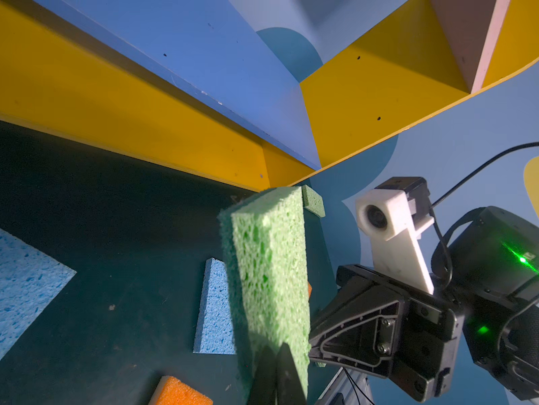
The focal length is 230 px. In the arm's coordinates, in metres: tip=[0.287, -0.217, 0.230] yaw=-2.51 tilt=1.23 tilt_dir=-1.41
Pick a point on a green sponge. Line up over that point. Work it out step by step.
Green sponge: pixel (261, 225)
Where the gripper would land: (84, 362)
Gap right in the image ≈ -0.034 m (measured in the arm's xy plane; from this camera angle, the point appears right of the landing spot)
Gap up in the image ≈ 0.035 m
Image right, in the arm's axes = (cos(yaw), sin(yaw)) = (cos(-2.51), sin(-2.51)) = (-0.807, -0.590)
Image up, in the arm's axes = (-sin(yaw), cos(yaw)) = (0.590, -0.807)
Move = gap right × image right + gap up × image up = -0.034 × (-0.807, -0.590) + 0.035 × (0.590, -0.807) = (0.048, -0.008) m
Target = tip + move = (0.287, -0.217) + (0.048, -0.008) = (0.335, -0.225) m
Distance to move = √(0.048² + (-0.008)²) = 0.049 m
Already lined up (within 0.02 m)? 0.049 ≥ 0.02, so no
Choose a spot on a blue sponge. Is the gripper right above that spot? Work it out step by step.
Blue sponge: pixel (214, 333)
Where the gripper would land: (84, 362)
Gap right in the image ≈ 0.130 m
Gap up in the image ≈ 0.032 m
Image right, in the arm's axes = (cos(yaw), sin(yaw)) = (cos(-2.51), sin(-2.51)) = (-0.807, -0.590)
Image up, in the arm's axes = (-sin(yaw), cos(yaw)) = (0.590, -0.807)
Move = gap right × image right + gap up × image up = 0.130 × (-0.807, -0.590) + 0.032 × (0.590, -0.807) = (-0.086, -0.103) m
Target = tip + move = (0.287, -0.217) + (-0.086, -0.103) = (0.201, -0.320) m
Distance to move = √((-0.086)² + (-0.103)²) = 0.134 m
Lined up (within 0.02 m)? 0.134 ≥ 0.02, so no
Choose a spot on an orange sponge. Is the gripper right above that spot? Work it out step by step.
Orange sponge: pixel (173, 393)
Where the gripper would land: (84, 362)
Gap right in the image ≈ 0.085 m
Gap up in the image ≈ -0.026 m
Image right, in the arm's axes = (cos(yaw), sin(yaw)) = (cos(-2.51), sin(-2.51)) = (-0.807, -0.590)
Image up, in the arm's axes = (-sin(yaw), cos(yaw)) = (0.590, -0.807)
Move = gap right × image right + gap up × image up = 0.085 × (-0.807, -0.590) + (-0.026) × (0.590, -0.807) = (-0.084, -0.029) m
Target = tip + move = (0.287, -0.217) + (-0.084, -0.029) = (0.203, -0.246) m
Distance to move = √((-0.084)² + (-0.029)²) = 0.089 m
Lined up (within 0.02 m)? 0.089 ≥ 0.02, so no
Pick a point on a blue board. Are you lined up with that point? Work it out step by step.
Blue board: pixel (193, 41)
Where the gripper would land: (84, 362)
Gap right in the image ≈ -0.045 m (measured in the arm's xy plane; from this camera angle, the point appears right of the landing spot)
Gap up in the image ≈ 0.268 m
Image right, in the arm's axes = (cos(yaw), sin(yaw)) = (cos(-2.51), sin(-2.51)) = (-0.807, -0.590)
Image up, in the arm's axes = (-sin(yaw), cos(yaw)) = (0.590, -0.807)
Move = gap right × image right + gap up × image up = -0.045 × (-0.807, -0.590) + 0.268 × (0.590, -0.807) = (0.194, -0.190) m
Target = tip + move = (0.287, -0.217) + (0.194, -0.190) = (0.481, -0.407) m
Distance to move = √(0.194² + (-0.190)²) = 0.272 m
Lined up (within 0.02 m)? 0.272 ≥ 0.02, so no
